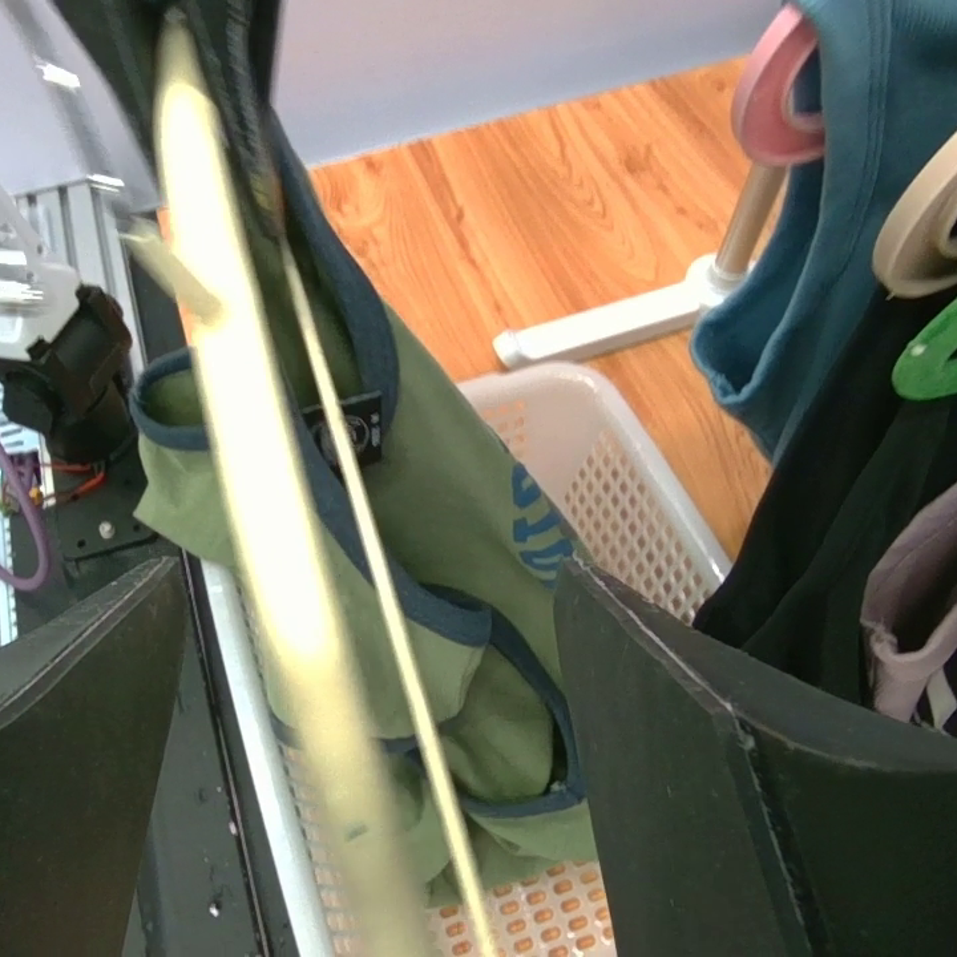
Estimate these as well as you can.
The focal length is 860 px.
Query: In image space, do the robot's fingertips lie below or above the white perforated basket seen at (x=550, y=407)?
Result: below
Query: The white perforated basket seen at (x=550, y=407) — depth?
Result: 54.0cm
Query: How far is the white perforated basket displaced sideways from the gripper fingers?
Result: 11.2cm to the right
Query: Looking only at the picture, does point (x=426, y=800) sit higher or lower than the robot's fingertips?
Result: lower
